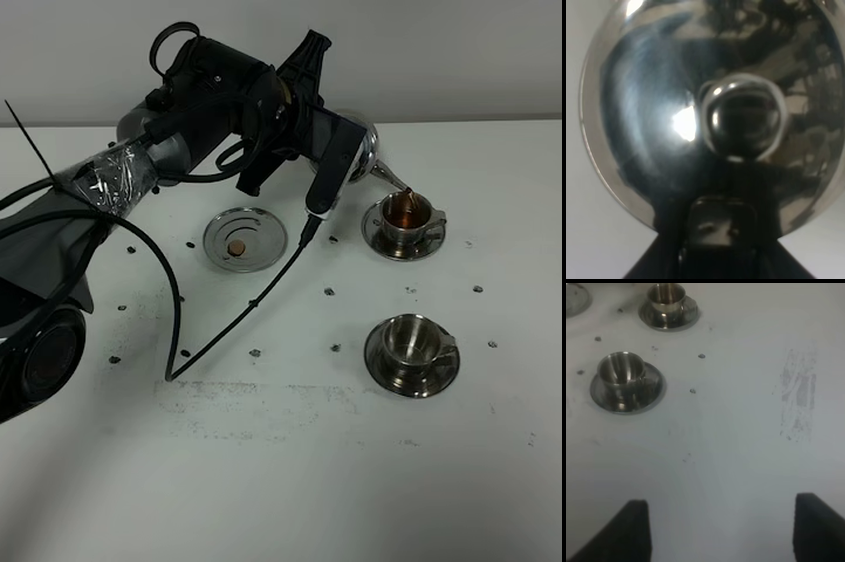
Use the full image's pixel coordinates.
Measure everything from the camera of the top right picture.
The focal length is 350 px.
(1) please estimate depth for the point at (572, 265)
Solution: 10.0 inches
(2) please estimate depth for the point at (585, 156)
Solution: 10.8 inches
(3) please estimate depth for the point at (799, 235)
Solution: 10.2 inches
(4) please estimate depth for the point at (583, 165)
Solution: 10.7 inches
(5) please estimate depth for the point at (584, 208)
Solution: 10.5 inches
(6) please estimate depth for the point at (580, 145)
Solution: 10.8 inches
